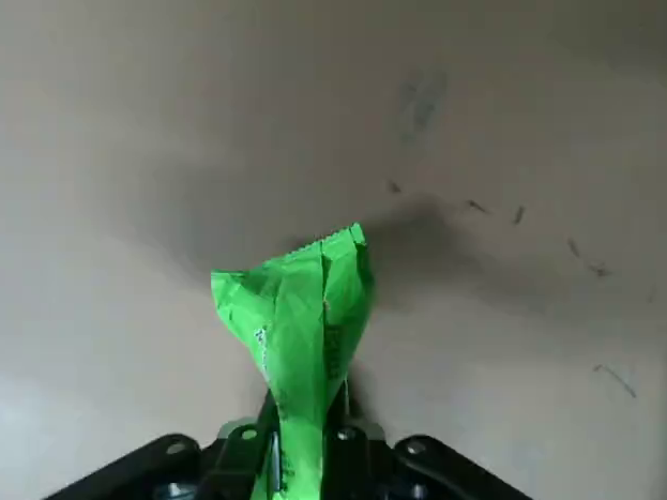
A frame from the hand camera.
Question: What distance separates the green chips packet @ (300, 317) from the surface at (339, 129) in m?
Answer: about 0.098 m

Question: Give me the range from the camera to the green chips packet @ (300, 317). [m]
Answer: about 0.126 m

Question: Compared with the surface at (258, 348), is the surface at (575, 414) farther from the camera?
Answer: yes

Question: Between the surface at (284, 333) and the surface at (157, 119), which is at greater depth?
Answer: the surface at (157, 119)

